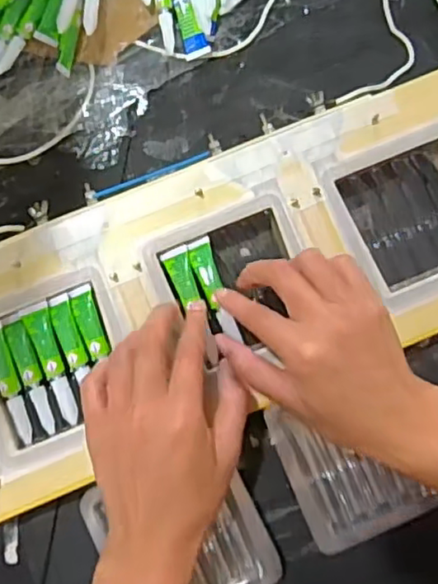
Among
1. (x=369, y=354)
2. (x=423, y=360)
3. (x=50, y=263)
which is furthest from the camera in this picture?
(x=423, y=360)

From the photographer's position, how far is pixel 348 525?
470mm

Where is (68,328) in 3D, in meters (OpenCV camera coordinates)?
(-0.104, 0.023, 0.434)

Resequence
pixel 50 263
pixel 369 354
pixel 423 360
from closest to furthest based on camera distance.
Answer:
pixel 369 354 → pixel 50 263 → pixel 423 360

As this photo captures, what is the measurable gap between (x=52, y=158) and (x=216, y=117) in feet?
0.429

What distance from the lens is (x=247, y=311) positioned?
15.79 inches

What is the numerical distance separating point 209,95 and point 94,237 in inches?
5.69

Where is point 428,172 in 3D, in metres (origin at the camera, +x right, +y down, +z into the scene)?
(0.150, -0.088, 0.448)

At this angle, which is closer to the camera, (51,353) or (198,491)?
(198,491)

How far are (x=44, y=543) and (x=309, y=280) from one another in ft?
0.880

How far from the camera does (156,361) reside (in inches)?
14.69

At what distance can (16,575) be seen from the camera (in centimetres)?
47.1

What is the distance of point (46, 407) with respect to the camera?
43.8cm

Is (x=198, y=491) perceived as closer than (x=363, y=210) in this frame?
Yes

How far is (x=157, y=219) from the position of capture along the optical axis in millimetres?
431

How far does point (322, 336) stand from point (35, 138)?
0.857 ft

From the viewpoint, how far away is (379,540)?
493 mm

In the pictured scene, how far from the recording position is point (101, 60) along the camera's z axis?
0.457 m

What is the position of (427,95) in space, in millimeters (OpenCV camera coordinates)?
(150, -143, 438)

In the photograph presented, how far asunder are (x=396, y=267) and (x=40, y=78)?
0.304m

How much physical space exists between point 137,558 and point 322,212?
0.786ft

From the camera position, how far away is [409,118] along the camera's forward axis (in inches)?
17.30

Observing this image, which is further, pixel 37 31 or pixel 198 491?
pixel 37 31
